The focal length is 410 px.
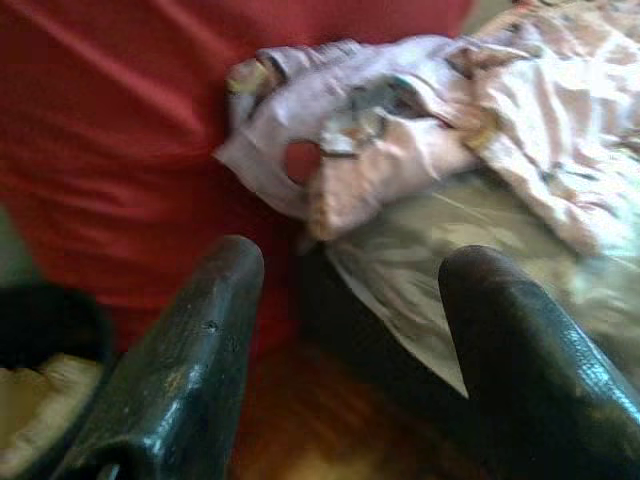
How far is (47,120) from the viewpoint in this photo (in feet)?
1.301

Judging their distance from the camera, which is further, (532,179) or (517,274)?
(532,179)

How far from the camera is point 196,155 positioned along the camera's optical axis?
530 millimetres

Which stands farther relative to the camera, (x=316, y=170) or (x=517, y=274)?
(x=316, y=170)

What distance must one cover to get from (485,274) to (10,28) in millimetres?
424

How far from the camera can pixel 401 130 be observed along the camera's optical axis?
48.7 centimetres

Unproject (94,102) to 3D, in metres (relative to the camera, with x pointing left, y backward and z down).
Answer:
(0.232, -0.408, -0.139)

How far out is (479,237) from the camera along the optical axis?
1.486 feet

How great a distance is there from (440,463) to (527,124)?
60.4cm

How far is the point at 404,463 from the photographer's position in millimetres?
733

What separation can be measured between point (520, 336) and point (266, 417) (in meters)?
0.788

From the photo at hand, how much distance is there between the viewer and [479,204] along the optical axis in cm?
47.1

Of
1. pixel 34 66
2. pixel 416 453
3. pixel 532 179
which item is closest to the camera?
pixel 34 66

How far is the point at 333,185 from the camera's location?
47.7 centimetres

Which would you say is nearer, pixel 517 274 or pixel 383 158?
pixel 517 274

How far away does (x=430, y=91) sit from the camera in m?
0.549

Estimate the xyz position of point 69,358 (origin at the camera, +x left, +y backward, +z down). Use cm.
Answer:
(39.5, -62.4, 18.6)

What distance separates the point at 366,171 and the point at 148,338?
1.398ft

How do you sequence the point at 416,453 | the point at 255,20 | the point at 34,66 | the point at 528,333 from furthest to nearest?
the point at 416,453, the point at 255,20, the point at 34,66, the point at 528,333

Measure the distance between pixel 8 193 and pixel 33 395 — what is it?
1.128ft

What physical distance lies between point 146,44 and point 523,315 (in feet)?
1.482

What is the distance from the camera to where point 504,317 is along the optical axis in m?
0.071

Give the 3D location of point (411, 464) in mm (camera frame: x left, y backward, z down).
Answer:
(-161, -733, 411)
